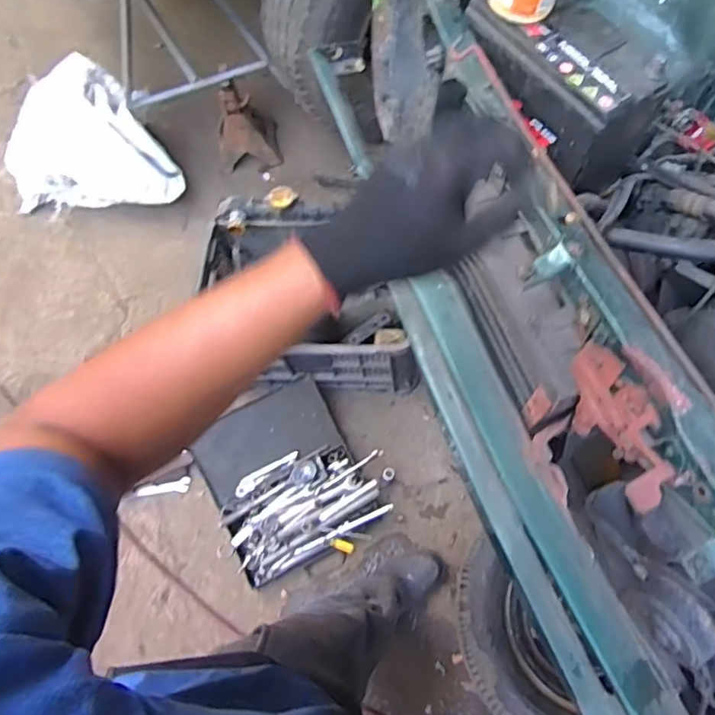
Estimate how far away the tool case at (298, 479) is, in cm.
145.0
